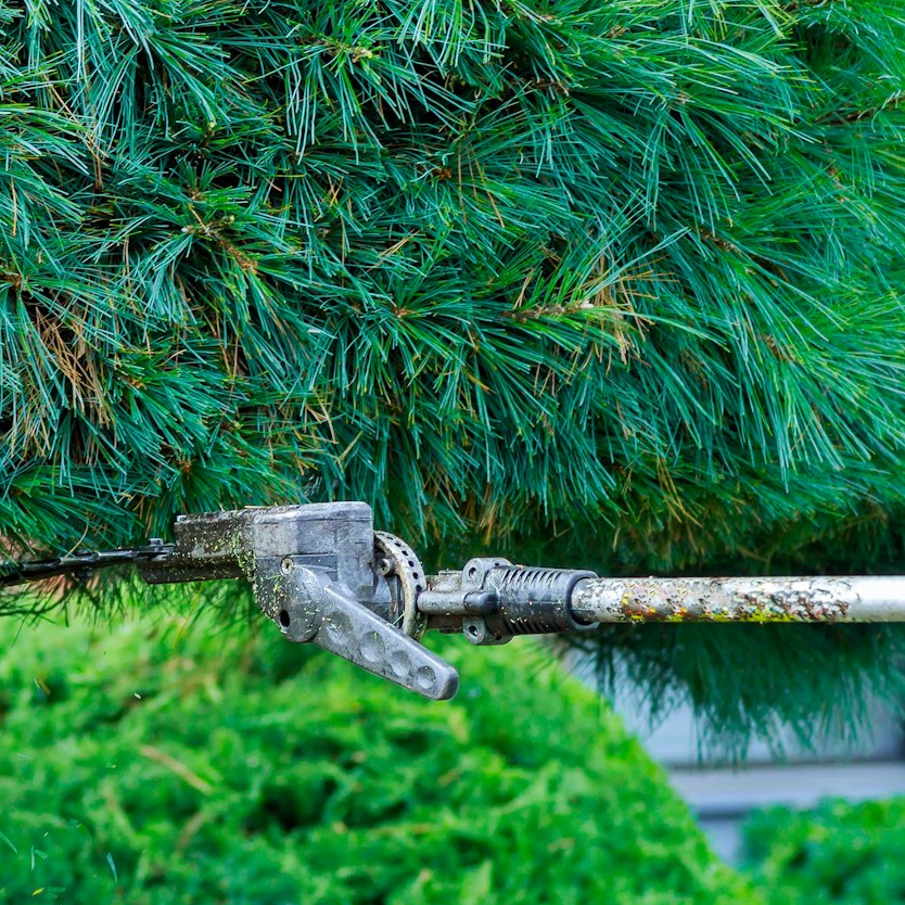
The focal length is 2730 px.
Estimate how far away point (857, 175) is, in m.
2.150
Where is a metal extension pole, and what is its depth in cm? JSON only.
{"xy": [515, 598], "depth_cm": 191.5}
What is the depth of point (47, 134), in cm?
192.0
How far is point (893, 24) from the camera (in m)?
2.075
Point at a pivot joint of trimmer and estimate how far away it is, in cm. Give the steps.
Location: (364, 585)
Edges: (138, 563), (585, 624)
Apparent size = sqrt((585 - 138)^2 + (624 - 563)^2) = 451 px
Physical size: about 32.3 cm
Distance from the camera = focal length * physical size / apparent size = 2730 * 32.3 / 451 = 195.5 cm
